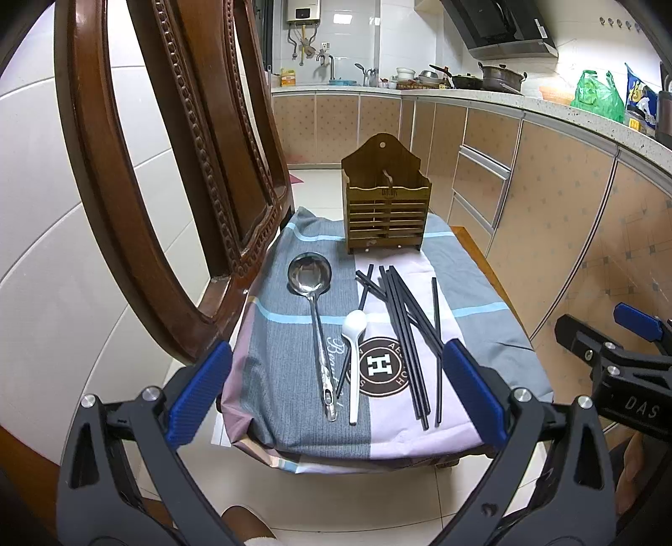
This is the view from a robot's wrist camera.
<question>Distance of the spot at pixel (408, 215) relative to the spot at pixel (512, 106)? Measure in metres. Leave out the unit.</question>
<answer>0.69</answer>
<question>At which pixel can you see the white spoon, and how far away, in metres?</question>
<answer>(353, 353), 0.29 metres</answer>
<question>how far away is the steel ladle from the camera in this shot
Measure in metres. Leave out the unit.</question>
<answer>0.34</answer>
<question>Compared with the spot at pixel (293, 106), is the spot at pixel (252, 268) closer to the camera?</question>
<answer>yep</answer>
<question>Is a cloth-covered low table visible?</question>
<answer>yep</answer>
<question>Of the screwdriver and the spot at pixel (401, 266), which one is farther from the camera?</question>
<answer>not visible</answer>
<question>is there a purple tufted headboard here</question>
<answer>nope</answer>
